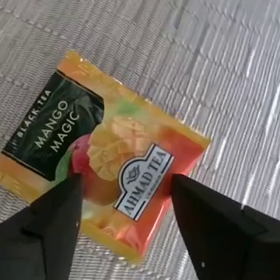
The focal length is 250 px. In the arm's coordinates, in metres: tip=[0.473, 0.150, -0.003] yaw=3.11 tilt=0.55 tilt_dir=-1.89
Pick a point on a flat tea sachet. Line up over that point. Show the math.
Flat tea sachet: pixel (95, 152)
Going straight down, the gripper lands at: (130, 183)
Error right in the image: about -0.015 m
Error up in the image: about 0.014 m
Image right, in the arm's axes = (cos(yaw), sin(yaw)) = (cos(3.11), sin(3.11)) = (-1.000, 0.032)
Image up, in the arm's axes = (-sin(yaw), cos(yaw)) = (-0.032, -1.000)
Move = error right * image right + error up * image up = -0.015 * (-1.000, 0.032) + 0.014 * (-0.032, -1.000) = (0.015, -0.014) m
Goal = tip + move = (0.473, 0.150) + (0.015, -0.014) = (0.488, 0.136) m
Distance to move = sqrt(0.015^2 + (-0.014)^2) = 0.021 m
Already lined up (within 0.02 m)? 0.021 >= 0.02, so no
